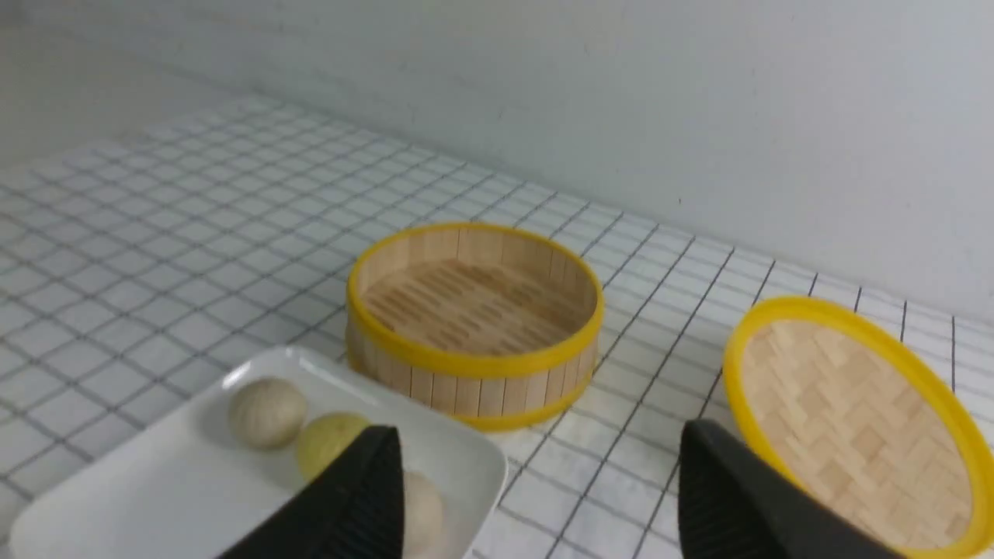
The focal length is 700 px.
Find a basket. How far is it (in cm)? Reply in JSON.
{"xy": [477, 300], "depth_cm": 66.6}
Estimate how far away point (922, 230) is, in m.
0.75
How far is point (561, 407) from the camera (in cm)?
57.7
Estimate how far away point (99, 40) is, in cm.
136.0
